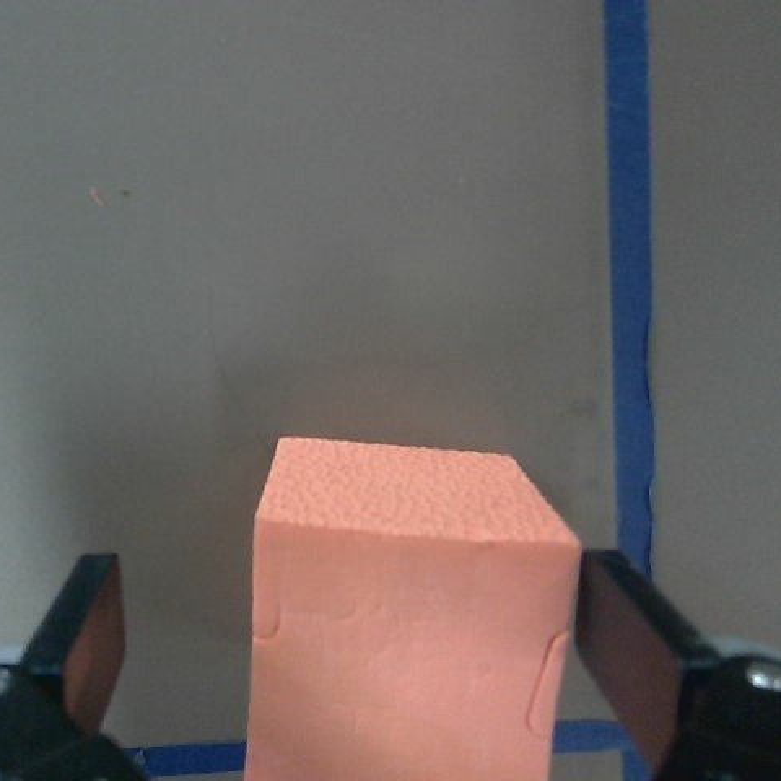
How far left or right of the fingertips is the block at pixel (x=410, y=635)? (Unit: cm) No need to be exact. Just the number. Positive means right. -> 1
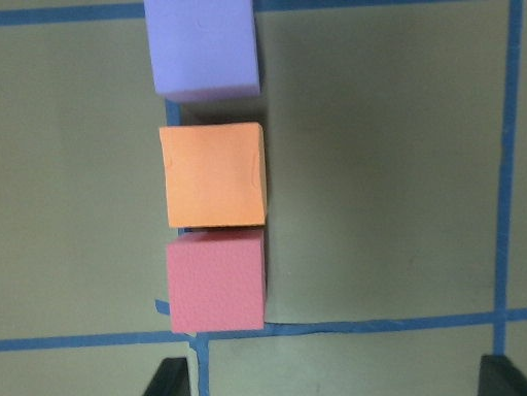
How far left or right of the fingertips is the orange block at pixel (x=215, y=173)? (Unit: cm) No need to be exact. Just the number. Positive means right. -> -7
